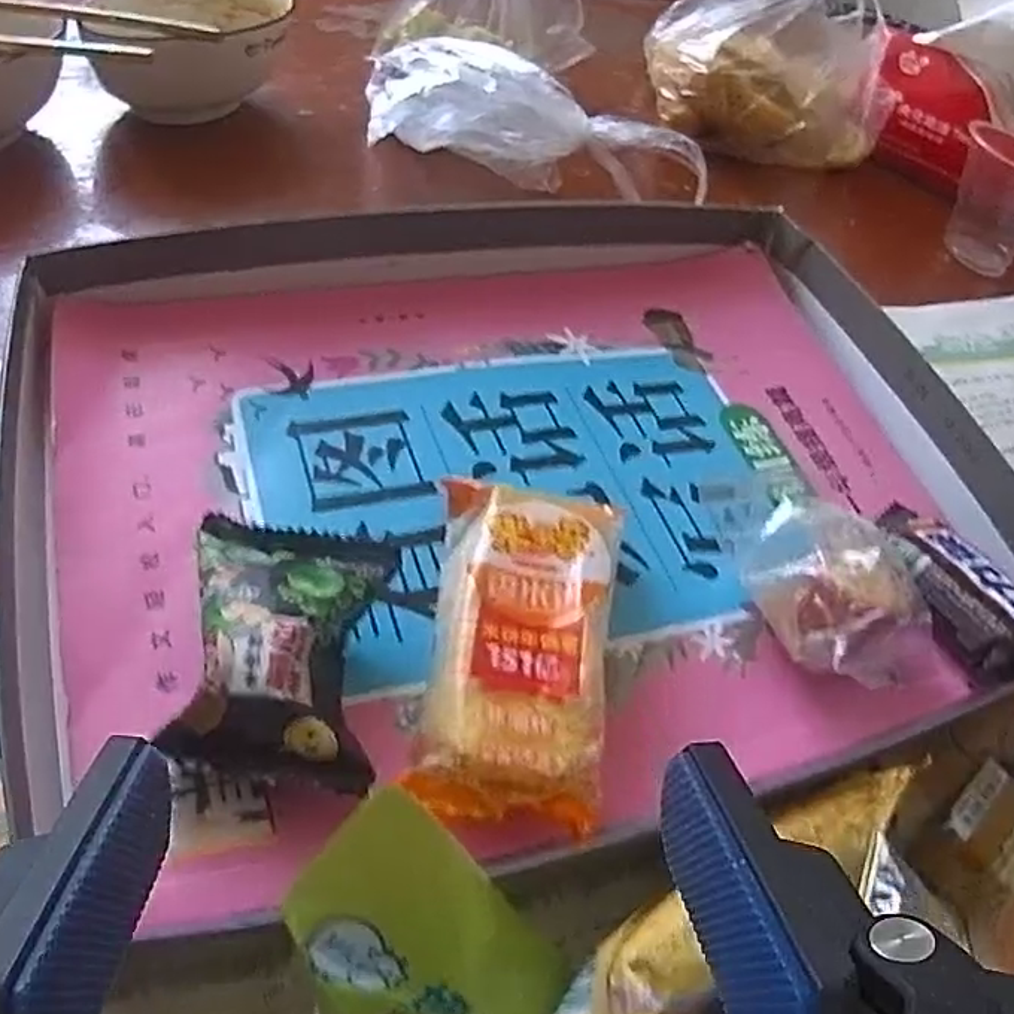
Where would you grab the dark green packet at x=281, y=595, its left or right side, to pull it out toward the nearest side edge of the image?

Left.

Drawing a vertical line through the orange corn packet at x=513, y=722, how many of the dark green packet at x=281, y=595 and the orange corn packet at x=513, y=722 lie strictly to its right in the picture: none or one?

None.

